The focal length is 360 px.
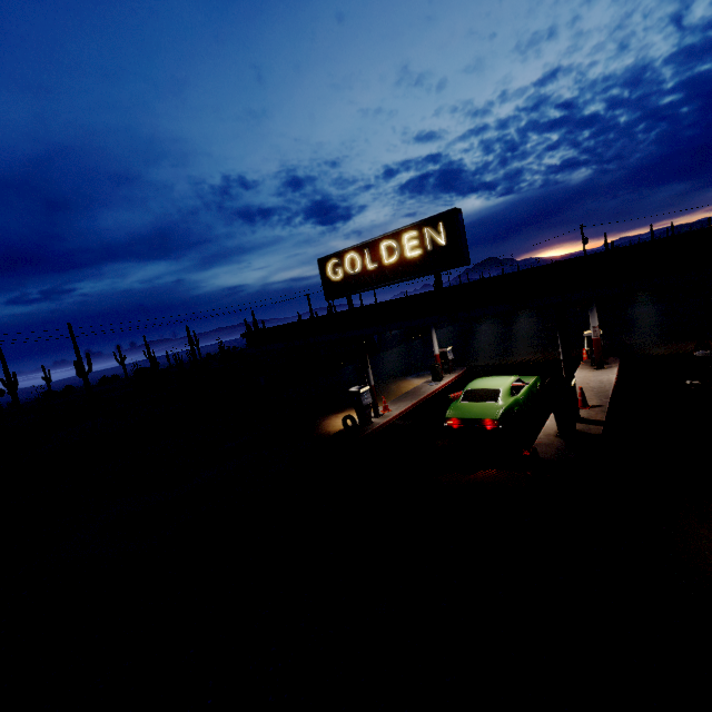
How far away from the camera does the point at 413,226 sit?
1047cm

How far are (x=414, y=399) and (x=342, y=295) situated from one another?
660 centimetres

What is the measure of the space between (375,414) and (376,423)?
807 millimetres

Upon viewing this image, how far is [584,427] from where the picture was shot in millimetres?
10031

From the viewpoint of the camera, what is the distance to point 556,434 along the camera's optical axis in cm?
988

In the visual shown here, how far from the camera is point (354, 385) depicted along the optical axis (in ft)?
74.0

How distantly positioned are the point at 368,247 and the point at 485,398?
6.13m

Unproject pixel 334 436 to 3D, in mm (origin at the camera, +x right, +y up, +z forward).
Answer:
(-839, -3121, 13773)

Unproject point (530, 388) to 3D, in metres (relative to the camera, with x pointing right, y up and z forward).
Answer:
(6.05, -1.14, 12.38)

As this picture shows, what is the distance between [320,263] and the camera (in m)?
13.0

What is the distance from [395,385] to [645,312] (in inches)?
869

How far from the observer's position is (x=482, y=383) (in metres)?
12.1

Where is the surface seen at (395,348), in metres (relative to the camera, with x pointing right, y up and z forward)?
(3.90, 0.71, 35.12)

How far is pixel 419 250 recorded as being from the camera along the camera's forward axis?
34.5 feet

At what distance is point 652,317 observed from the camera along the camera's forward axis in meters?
25.2

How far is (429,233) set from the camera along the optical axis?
10203 mm

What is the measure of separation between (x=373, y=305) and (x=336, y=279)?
3.79 m
